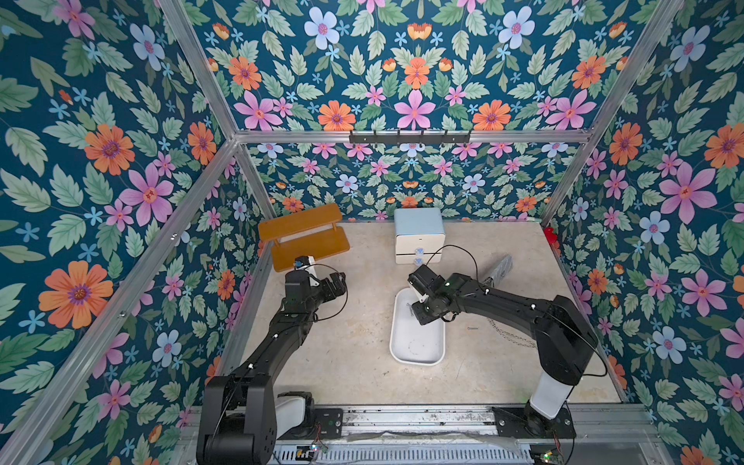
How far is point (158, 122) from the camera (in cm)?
67.7
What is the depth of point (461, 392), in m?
0.808
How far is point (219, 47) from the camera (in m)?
0.768
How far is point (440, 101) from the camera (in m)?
0.882
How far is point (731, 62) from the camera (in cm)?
57.5
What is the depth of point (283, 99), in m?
0.870
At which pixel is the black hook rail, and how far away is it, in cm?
(375, 138), 93.3 cm
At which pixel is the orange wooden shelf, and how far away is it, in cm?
(334, 241), 116.1 cm
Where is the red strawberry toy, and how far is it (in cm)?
(551, 237), 119.5 cm
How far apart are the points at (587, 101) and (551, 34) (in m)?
0.251
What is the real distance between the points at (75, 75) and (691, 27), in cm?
127.9
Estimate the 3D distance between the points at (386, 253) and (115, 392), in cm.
80.6
